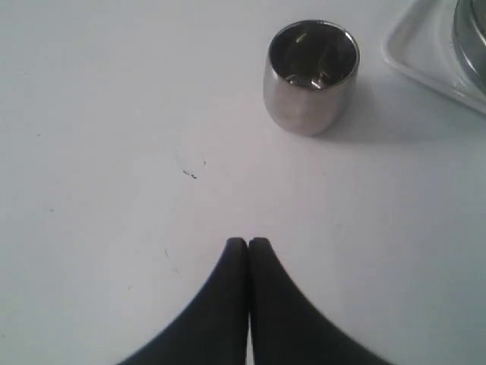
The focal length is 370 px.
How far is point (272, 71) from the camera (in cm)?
26.4
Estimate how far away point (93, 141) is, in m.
0.34
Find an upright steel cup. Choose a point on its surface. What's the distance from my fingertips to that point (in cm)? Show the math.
Where the fingertips would meet: pixel (246, 265), depth ≈ 12.0 cm
Upright steel cup: pixel (311, 76), depth ≈ 32.9 cm
Ahead = object depth − fingertip depth = 32.9 − 12.0 = 20.9 cm
Right of the fingertips ≈ 6.0 cm
Down from the fingertips ≈ -11.0 cm
Distance = √(ahead² + right² + down²) = √(20.9² + 6.0² + (-11.0)²) = 24.4 cm
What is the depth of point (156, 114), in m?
0.35
